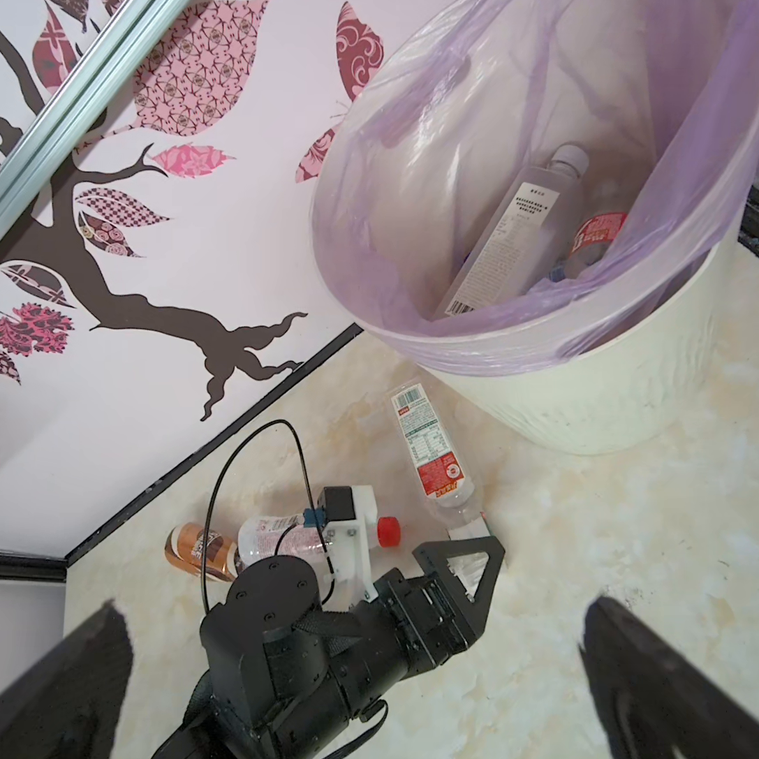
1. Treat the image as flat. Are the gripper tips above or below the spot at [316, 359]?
Below.
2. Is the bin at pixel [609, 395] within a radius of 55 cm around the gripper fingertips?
Yes.
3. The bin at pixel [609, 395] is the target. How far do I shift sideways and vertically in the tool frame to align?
Right 17.0 cm, down 7.1 cm.
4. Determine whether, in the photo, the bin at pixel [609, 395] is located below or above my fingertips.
Above.
